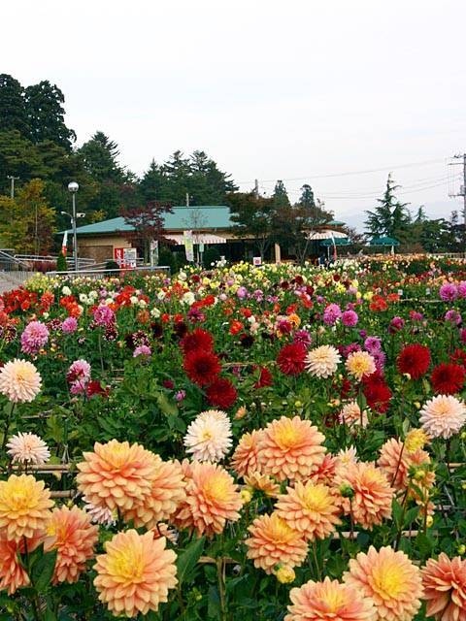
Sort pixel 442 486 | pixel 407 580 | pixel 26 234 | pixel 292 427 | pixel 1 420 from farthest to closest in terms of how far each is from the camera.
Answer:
pixel 26 234
pixel 1 420
pixel 442 486
pixel 292 427
pixel 407 580

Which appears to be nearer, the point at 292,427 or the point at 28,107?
the point at 292,427

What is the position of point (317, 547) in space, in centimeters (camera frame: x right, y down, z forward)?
(15, 42, 129)

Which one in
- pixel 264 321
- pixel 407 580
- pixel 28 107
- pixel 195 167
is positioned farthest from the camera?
pixel 195 167

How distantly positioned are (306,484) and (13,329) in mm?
3542

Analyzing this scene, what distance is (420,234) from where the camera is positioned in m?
48.9

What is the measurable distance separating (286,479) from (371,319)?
402cm

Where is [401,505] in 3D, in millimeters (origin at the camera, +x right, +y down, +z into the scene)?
(301, 348, 1312)

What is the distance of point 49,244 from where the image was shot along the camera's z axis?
37.9 metres

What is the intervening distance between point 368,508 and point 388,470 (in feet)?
0.63

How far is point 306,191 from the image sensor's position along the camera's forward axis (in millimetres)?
75125

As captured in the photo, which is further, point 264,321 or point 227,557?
point 264,321

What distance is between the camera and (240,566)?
1.32 m

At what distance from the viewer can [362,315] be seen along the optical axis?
5426mm

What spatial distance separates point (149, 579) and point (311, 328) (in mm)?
3894

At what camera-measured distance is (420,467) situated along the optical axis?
4.13 feet

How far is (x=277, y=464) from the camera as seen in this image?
47.2 inches

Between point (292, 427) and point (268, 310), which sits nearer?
point (292, 427)

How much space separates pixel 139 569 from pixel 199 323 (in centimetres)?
401

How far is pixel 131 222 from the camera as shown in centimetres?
3384

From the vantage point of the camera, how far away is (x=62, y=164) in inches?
1996

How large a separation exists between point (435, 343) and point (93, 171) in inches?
2307

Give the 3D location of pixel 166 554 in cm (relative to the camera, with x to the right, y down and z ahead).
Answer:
(-9, 32, 96)
